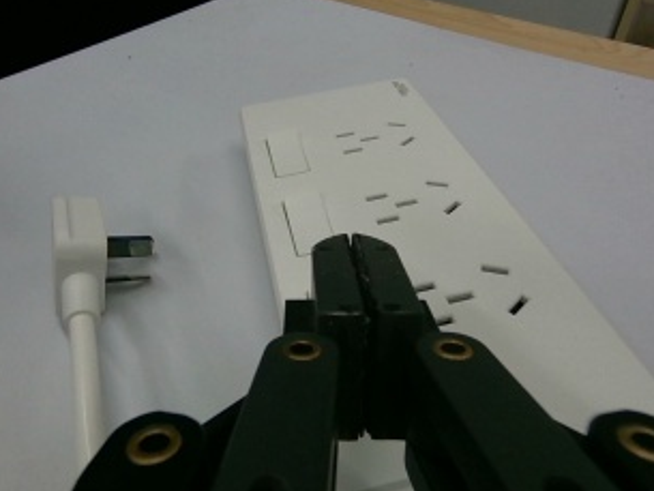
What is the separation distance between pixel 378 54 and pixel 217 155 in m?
0.14

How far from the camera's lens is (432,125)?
199 millimetres

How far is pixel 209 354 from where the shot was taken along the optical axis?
15.4 centimetres

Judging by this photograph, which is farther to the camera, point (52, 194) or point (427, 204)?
point (52, 194)

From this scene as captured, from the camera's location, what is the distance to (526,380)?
0.12 meters

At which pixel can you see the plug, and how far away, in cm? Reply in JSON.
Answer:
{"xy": [84, 243], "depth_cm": 14.9}

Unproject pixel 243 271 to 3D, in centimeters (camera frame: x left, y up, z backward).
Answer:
(3.3, -1.0, -18.1)

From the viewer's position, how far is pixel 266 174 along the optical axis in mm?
183

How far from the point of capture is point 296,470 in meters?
0.05

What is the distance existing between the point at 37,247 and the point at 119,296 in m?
0.06

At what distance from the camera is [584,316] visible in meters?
0.13

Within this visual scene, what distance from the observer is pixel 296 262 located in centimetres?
14.8

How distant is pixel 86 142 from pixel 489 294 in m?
0.23

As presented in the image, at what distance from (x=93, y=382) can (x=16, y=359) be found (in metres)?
0.05

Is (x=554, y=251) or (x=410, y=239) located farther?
(x=554, y=251)

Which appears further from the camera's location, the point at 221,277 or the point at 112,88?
the point at 112,88

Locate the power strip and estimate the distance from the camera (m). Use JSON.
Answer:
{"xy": [455, 234], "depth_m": 0.152}

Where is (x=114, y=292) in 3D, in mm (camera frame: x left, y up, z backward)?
(82, -18, -177)

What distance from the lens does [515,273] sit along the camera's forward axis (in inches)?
5.49
